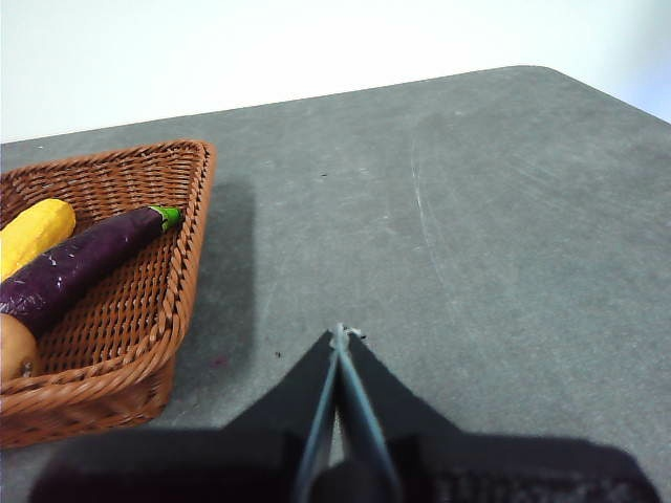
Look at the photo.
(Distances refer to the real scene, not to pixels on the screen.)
Could you work out the distance between pixel column 441, row 268 and pixel column 115, row 245?
=> Best guess: 234 millimetres.
As seen in the photo, which lies farther from the camera: pixel column 441, row 268 or pixel column 278, row 134?
=> That would be pixel column 278, row 134.
Estimate the true distance between pixel column 278, row 134 and pixel column 591, row 176.
=> They're about 372 millimetres apart.
Less than 190 millimetres from the camera: is that where pixel column 285, row 220 is?
=> No.
quick q: pixel column 502, row 110 under 300 millimetres from the cam?
=> No.
